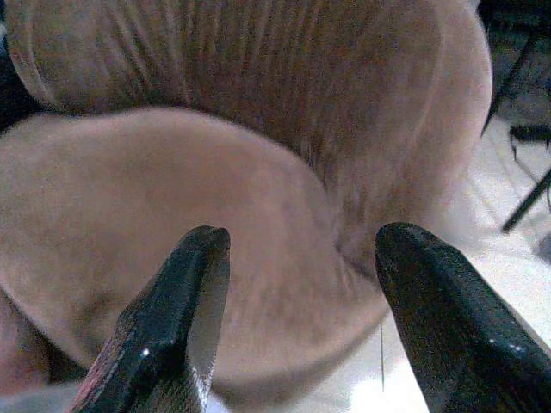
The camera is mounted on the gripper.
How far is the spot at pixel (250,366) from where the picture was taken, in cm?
Close to 44.8 cm.

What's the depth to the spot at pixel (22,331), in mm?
Estimated at 576 mm.

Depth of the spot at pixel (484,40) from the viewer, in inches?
19.5 in or so.

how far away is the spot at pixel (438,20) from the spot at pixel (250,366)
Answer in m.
Somewhere around 0.548 m.

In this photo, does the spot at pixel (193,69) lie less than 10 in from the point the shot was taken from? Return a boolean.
false

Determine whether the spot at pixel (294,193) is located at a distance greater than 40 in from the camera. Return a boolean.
false

